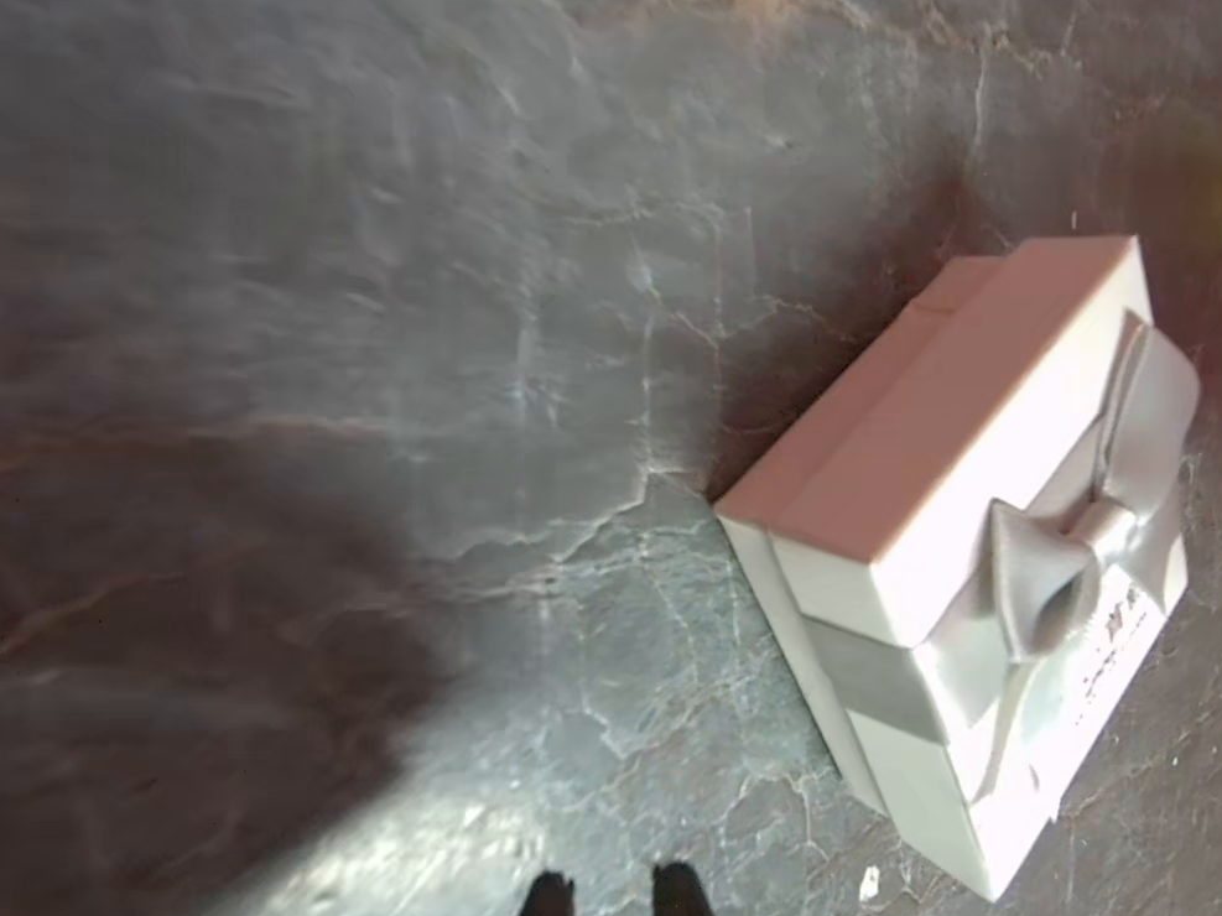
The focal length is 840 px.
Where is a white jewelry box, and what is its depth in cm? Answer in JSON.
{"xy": [950, 527], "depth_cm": 11.3}
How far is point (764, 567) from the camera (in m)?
0.131
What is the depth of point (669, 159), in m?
0.122
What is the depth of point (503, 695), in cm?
11.5
